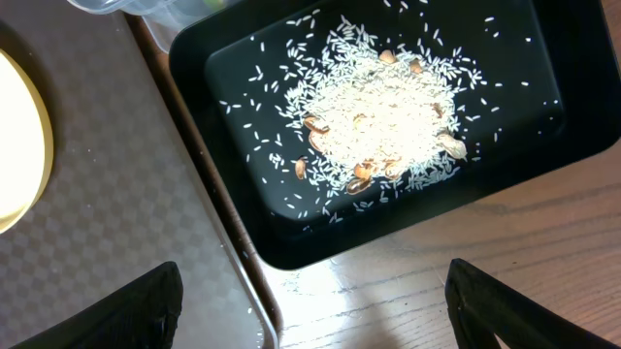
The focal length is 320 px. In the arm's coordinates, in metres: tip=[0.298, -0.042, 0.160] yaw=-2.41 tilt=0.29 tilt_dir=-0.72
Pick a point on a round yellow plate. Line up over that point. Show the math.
Round yellow plate: pixel (26, 144)
Spot straight below the gripper: (315, 187)
Error right in the picture ≈ -0.248 m
Error up in the picture ≈ 0.033 m
Picture right, in the arm's axes = (cos(yaw), sin(yaw)) = (cos(-2.41), sin(-2.41)) = (-0.744, -0.668)
Picture up, in the arm's axes = (-sin(yaw), cos(yaw)) = (0.668, -0.744)
Move = error right · picture right + error up · picture up = -0.248 · (-0.744, -0.668) + 0.033 · (0.668, -0.744) = (0.207, 0.141) m
New position = tip + move = (0.298, -0.042) + (0.207, 0.141) = (0.505, 0.099) m
Length of the move = √(0.207² + 0.141²) = 0.250 m
Lined up already (within 0.02 m)? 0.250 ≥ 0.02, so no
